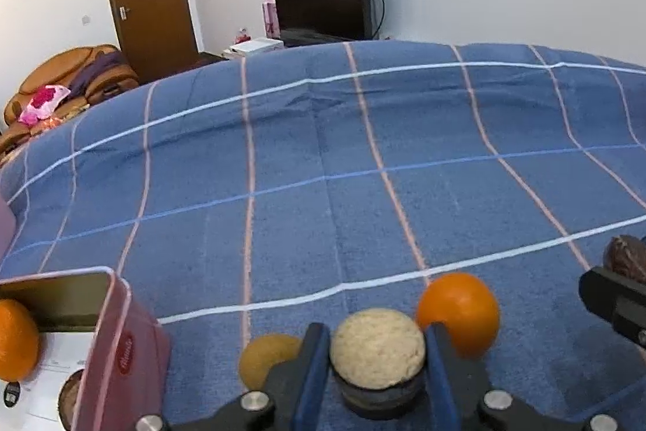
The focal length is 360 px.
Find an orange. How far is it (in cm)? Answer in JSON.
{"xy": [459, 301], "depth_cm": 12.9}
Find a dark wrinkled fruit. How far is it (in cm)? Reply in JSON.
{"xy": [627, 256], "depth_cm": 10.9}
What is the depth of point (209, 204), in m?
0.219
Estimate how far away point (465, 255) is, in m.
0.181
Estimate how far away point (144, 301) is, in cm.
16.4
